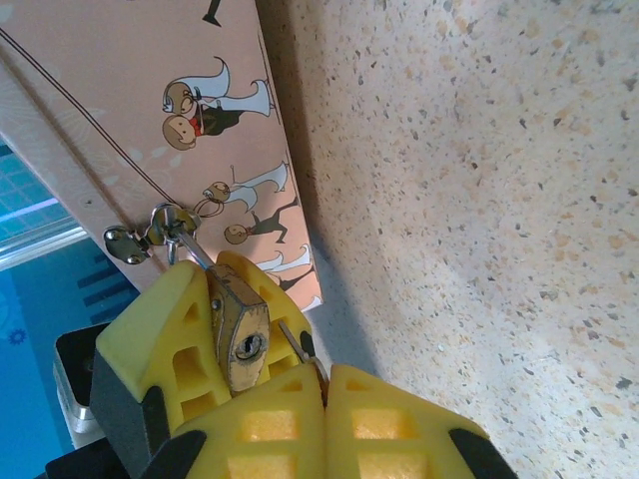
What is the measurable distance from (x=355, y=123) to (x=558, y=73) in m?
0.093

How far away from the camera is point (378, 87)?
0.144 meters

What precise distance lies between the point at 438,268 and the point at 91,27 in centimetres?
14.6

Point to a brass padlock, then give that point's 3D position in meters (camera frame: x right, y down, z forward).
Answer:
(240, 335), at (-0.022, 0.026, 0.108)

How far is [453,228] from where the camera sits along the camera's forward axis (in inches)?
5.53

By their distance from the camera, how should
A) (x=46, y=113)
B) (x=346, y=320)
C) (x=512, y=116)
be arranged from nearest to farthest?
(x=512, y=116)
(x=46, y=113)
(x=346, y=320)

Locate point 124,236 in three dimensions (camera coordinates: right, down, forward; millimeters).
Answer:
(-78, -3, 154)

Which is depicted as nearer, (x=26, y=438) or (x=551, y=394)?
(x=551, y=394)

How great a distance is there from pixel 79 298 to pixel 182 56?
799 mm

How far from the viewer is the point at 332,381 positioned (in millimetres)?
81

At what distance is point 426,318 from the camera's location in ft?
0.613

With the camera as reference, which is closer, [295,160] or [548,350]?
[548,350]

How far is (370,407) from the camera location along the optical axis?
0.236ft

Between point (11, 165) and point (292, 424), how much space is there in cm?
80.3

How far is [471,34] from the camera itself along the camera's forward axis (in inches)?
3.96

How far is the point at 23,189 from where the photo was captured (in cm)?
71.0

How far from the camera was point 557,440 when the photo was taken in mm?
138

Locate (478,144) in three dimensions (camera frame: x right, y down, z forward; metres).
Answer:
(0.046, -0.029, 0.114)
